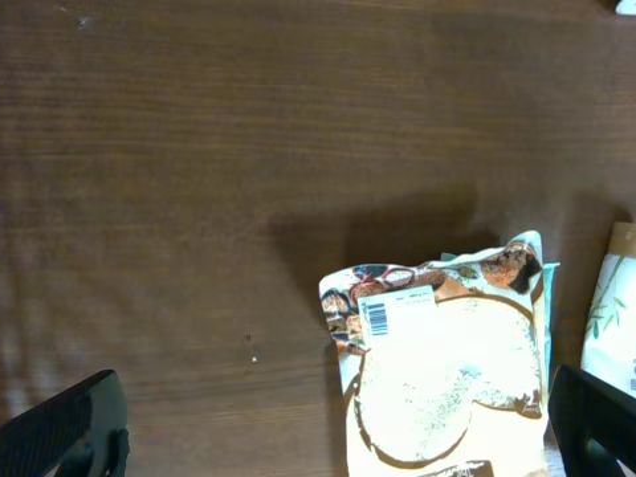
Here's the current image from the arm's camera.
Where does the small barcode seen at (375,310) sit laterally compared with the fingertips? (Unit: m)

right 0.024

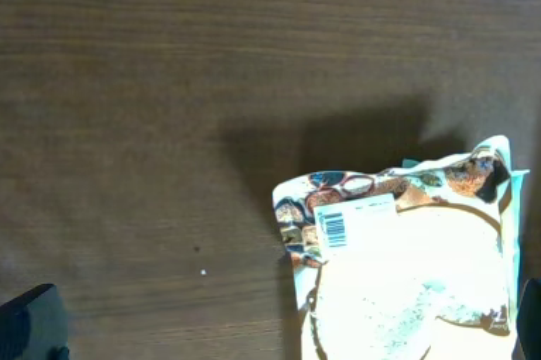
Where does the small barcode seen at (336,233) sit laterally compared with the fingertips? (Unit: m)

right 0.027

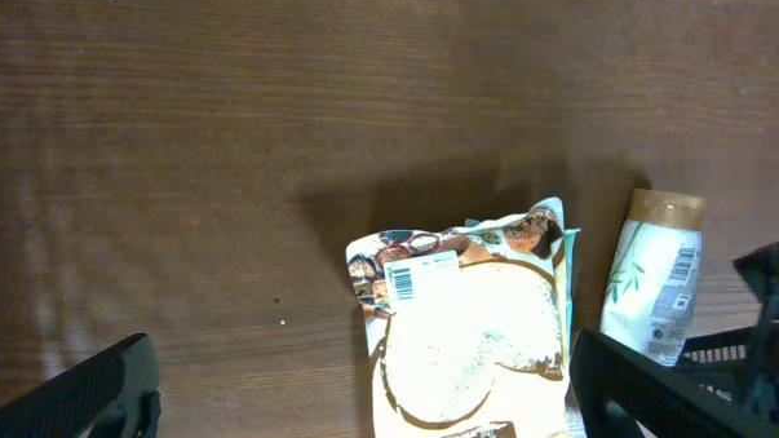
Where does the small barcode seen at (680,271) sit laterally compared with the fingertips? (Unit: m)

right 0.236

